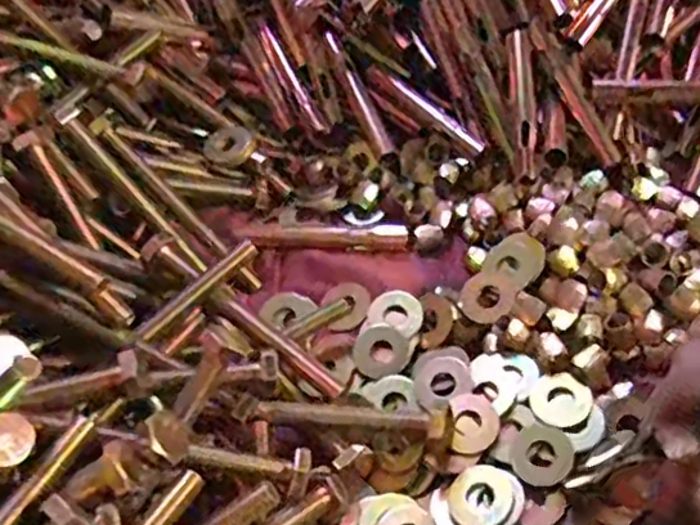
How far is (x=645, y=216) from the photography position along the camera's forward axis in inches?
13.55

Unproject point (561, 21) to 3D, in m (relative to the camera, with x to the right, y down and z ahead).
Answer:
(0.106, -0.122, 0.374)

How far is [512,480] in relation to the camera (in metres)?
0.276

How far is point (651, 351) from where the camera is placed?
0.306 m

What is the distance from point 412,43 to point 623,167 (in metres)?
0.128

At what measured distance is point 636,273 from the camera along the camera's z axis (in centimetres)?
32.2

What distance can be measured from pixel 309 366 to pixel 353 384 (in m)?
0.024

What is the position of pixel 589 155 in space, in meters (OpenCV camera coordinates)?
(0.120, -0.054, 0.369)

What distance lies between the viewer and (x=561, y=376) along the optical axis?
0.979ft

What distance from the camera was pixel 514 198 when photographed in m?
0.351

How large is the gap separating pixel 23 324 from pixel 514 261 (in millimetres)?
199

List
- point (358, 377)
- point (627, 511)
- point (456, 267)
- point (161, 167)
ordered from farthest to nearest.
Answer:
point (161, 167)
point (456, 267)
point (358, 377)
point (627, 511)

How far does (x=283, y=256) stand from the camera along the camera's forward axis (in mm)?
371

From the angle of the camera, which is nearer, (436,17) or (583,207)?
(583,207)

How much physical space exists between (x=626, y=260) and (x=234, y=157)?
0.660 ft

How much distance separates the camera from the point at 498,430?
0.956 feet

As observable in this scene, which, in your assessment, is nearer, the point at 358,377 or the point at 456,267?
the point at 358,377

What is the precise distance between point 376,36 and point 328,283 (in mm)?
140

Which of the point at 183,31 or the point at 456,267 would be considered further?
the point at 183,31

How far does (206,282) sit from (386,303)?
78 millimetres

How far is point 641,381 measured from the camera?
303mm

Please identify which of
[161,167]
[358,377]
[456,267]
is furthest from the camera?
[161,167]

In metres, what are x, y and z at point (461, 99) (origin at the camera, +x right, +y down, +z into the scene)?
(0.056, -0.082, 0.381)
